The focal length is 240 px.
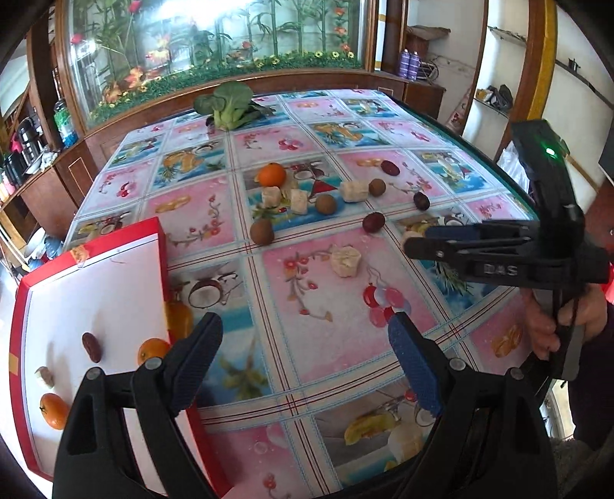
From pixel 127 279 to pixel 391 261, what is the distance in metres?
0.27

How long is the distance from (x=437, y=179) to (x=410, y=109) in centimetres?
39.2

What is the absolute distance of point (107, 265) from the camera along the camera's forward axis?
19.9 centimetres

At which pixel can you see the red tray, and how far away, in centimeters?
[161, 246], 20.2 centimeters

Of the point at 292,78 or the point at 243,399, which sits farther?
the point at 292,78

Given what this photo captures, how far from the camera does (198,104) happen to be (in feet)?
1.20

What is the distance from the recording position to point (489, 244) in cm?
12.5

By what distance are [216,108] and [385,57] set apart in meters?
1.54

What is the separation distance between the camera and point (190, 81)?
0.90 meters

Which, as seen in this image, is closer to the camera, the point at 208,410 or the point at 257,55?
the point at 208,410

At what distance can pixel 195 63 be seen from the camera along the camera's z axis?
85.4 centimetres

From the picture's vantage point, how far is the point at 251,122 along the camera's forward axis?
0.44m

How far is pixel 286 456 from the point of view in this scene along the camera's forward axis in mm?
113

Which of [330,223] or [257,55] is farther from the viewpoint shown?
[257,55]

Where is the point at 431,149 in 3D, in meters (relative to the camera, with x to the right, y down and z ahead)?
(0.246, -0.199, 0.377)

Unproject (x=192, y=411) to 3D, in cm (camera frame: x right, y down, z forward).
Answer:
(-7.5, 10.6, 11.9)

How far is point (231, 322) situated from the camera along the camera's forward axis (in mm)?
178

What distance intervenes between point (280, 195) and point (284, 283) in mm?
112
